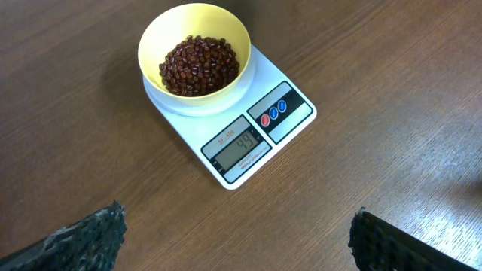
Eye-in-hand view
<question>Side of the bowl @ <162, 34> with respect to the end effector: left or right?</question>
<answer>Left, I think.</answer>
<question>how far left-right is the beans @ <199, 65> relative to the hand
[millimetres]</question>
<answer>That's 49 mm to the left.</answer>
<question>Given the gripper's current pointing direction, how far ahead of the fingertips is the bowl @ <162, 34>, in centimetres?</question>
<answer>I'd say 23.6 cm.</answer>
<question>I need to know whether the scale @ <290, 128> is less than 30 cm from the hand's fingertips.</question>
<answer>yes</answer>
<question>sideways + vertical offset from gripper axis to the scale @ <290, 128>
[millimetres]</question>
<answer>The gripper should go 61 mm to the right and 52 mm down.</answer>
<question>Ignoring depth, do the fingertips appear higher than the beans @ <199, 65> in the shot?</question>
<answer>No.</answer>
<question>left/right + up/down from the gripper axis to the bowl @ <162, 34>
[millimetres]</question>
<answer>The in-plane displacement from the gripper axis to the bowl @ <162, 34> amounts to 92 mm to the left and 54 mm up.</answer>
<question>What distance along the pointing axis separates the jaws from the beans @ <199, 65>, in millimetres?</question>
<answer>Close to 226 mm.</answer>
